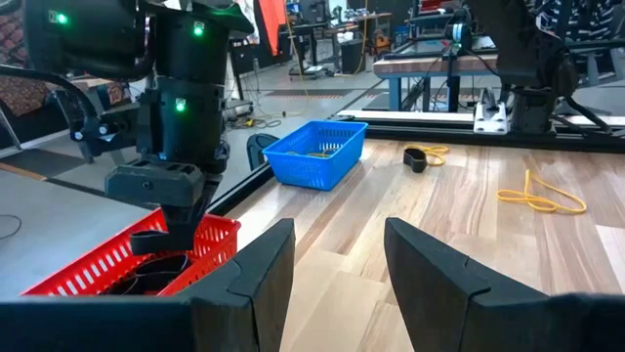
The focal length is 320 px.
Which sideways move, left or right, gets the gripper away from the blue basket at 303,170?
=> right
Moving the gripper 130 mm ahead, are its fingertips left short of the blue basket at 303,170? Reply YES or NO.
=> YES
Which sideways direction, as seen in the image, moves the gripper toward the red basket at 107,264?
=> left
